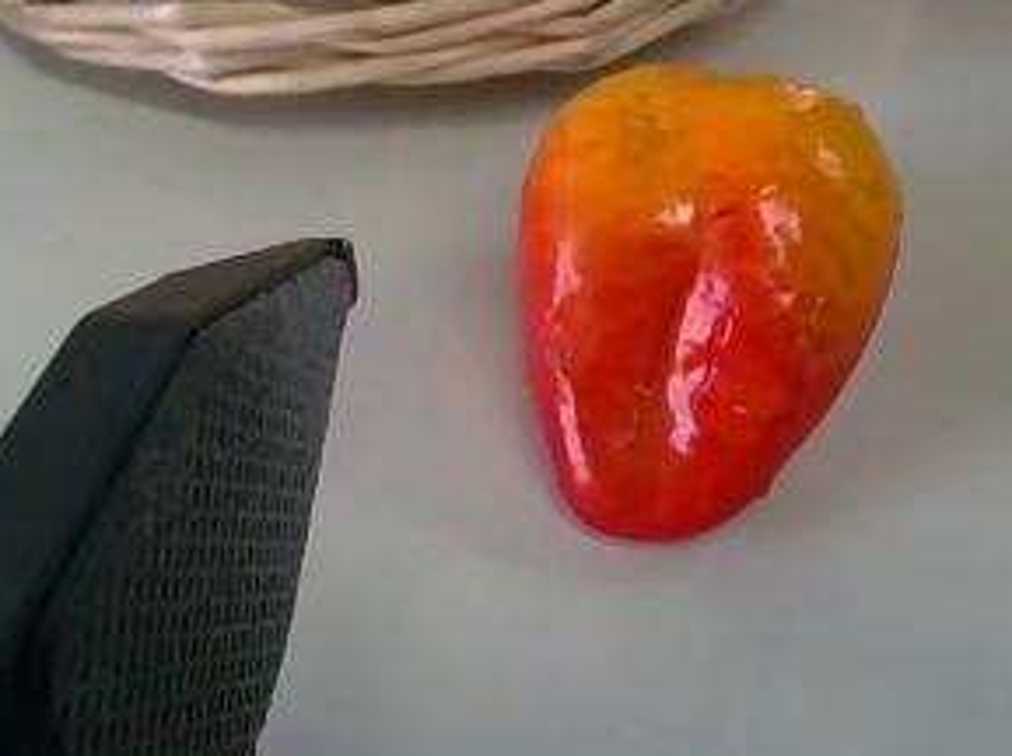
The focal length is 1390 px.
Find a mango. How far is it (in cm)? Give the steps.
Position in the image: (709, 288)
Edge pixels: (709, 71), (709, 530)
Apparent span = 530 - 71 = 459 px
Actual span: about 6.4 cm
Depth = focal length * actual span / apparent span = 1390 * 6.4 / 459 = 19.4 cm
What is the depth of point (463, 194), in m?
0.244
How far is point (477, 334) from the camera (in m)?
0.217
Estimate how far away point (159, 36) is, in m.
0.239
